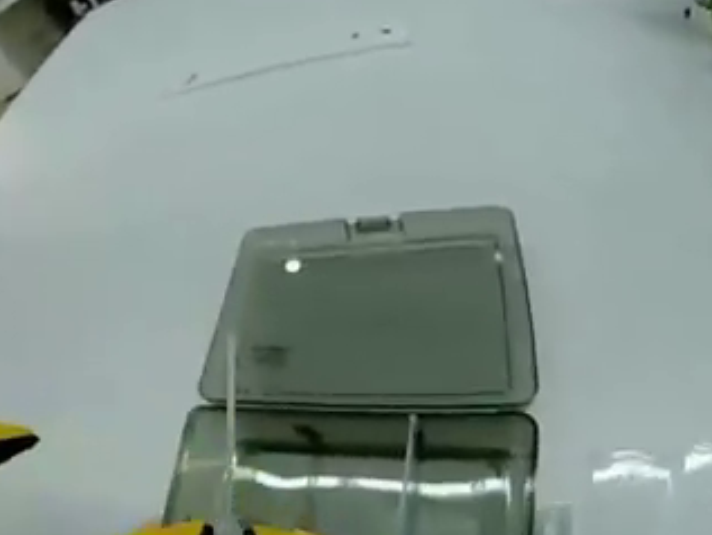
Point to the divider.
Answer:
[232,464]

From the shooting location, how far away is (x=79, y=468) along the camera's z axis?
25.3 cm

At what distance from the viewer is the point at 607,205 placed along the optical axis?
28.6cm

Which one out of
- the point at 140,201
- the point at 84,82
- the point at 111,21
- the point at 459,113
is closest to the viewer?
the point at 459,113

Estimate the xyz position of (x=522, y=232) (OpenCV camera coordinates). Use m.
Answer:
(0.107, -0.023, 0.289)

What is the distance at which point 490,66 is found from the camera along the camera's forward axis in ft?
1.29

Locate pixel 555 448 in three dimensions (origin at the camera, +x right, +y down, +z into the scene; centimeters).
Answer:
(10.5, 8.5, 21.3)

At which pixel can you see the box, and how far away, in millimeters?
(407,484), 217 millimeters

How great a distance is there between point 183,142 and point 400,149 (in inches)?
8.63

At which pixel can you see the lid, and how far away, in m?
(373, 315), 0.251 m

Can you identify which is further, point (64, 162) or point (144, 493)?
point (64, 162)

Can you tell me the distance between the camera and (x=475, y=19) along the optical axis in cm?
44.9

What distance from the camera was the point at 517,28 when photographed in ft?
1.39

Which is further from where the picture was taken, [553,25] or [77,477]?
[553,25]

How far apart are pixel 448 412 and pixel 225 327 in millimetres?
131

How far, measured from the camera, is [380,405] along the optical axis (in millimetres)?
203

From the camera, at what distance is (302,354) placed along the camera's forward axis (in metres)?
0.24

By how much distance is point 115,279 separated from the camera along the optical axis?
34.7cm

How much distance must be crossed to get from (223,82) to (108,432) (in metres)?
0.39

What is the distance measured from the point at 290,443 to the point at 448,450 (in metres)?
0.08
